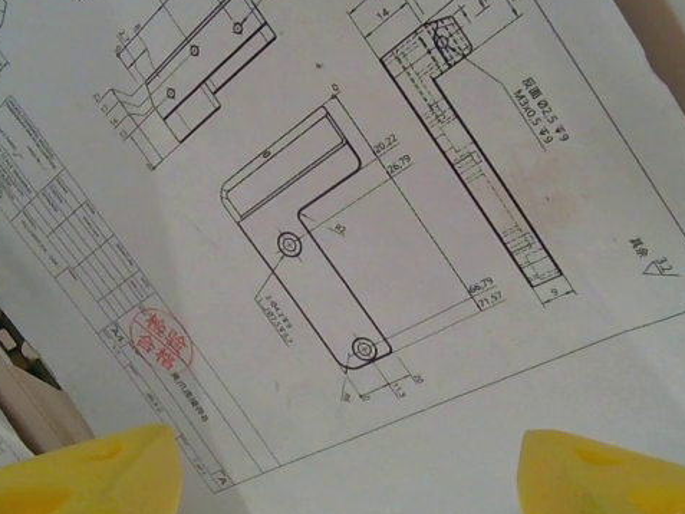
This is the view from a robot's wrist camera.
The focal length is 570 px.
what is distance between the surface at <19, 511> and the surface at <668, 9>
The actual distance between the surface at <19, 511> and the surface at <668, 9> is close to 0.134 meters.
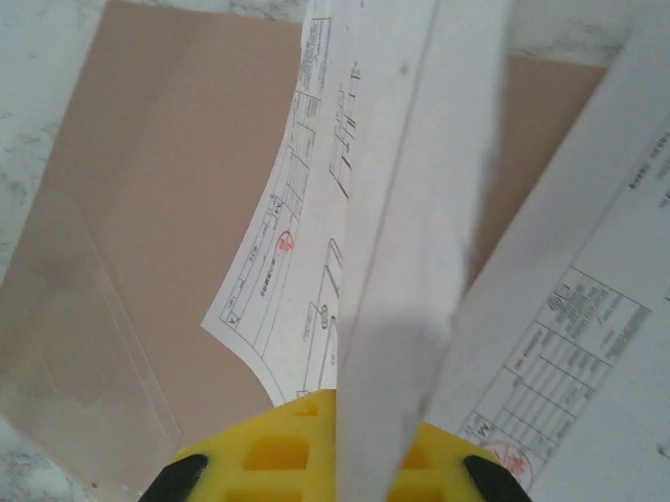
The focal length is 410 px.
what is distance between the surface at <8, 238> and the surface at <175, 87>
The actual distance between the surface at <8, 238> and the surface at <175, 87> is close to 0.176 meters.
